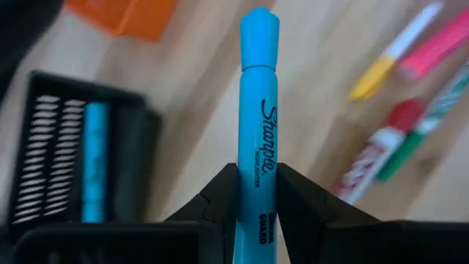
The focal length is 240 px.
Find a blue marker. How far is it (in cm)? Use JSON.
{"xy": [258, 118], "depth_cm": 9.3}
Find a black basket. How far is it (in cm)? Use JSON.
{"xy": [51, 157], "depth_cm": 22.1}
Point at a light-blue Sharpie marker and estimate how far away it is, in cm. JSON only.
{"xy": [258, 139], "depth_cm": 9.1}
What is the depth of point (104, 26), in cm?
19.8
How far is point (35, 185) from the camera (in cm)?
21.3
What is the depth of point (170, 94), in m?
0.225
